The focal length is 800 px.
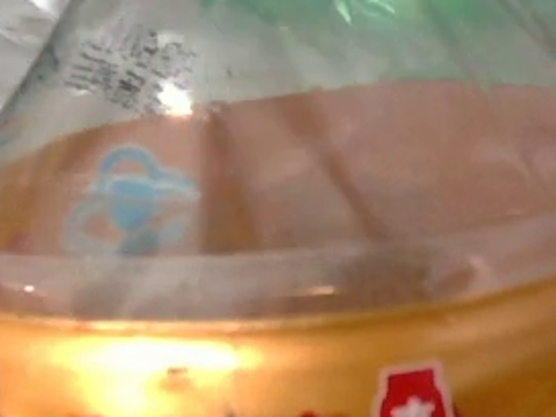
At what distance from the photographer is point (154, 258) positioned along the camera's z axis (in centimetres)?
5.3

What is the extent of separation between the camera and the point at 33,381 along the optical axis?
0.170ft

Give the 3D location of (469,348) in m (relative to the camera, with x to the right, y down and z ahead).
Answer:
(0.012, 0.009, 0.049)

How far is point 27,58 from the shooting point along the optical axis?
39.9cm

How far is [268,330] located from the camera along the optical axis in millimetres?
47

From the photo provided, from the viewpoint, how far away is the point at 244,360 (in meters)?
0.05

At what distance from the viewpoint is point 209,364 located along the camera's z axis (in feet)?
0.16

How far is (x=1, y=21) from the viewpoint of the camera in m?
0.41

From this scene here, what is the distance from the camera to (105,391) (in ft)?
0.16

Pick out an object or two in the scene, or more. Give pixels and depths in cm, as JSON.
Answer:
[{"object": "orange-brown bottle", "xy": [319, 338], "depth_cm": 4.7}]

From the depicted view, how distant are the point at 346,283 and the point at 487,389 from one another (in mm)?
11

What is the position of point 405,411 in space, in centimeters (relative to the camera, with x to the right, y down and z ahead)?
(0.8, 1.2, 4.8)

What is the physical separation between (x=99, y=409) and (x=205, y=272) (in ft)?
0.03
